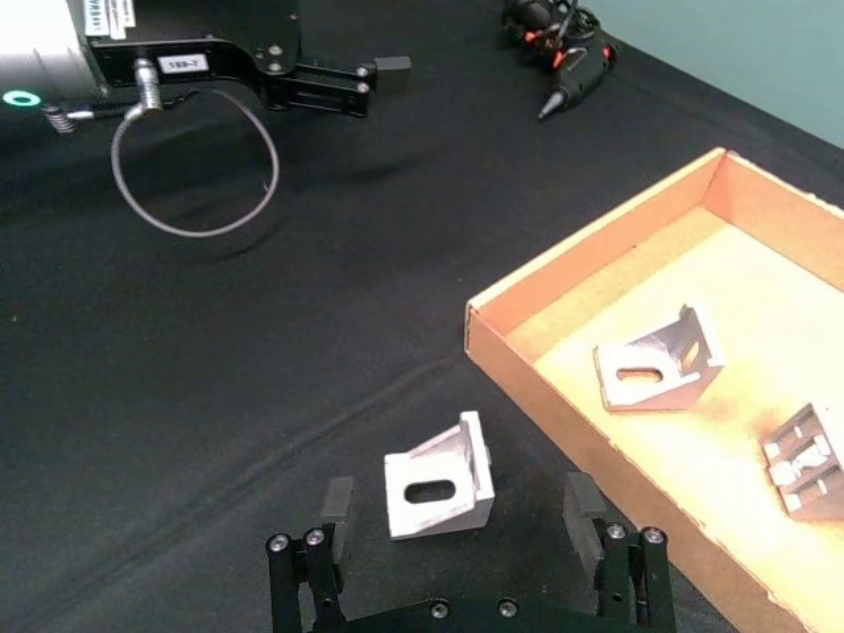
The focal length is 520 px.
Input: To grasp the angle iron seen at (438, 479), what opening width is needed?
Output: About 37 mm.
Input: Range to the angle iron seen at (438, 479)?
Output: About 221 mm.
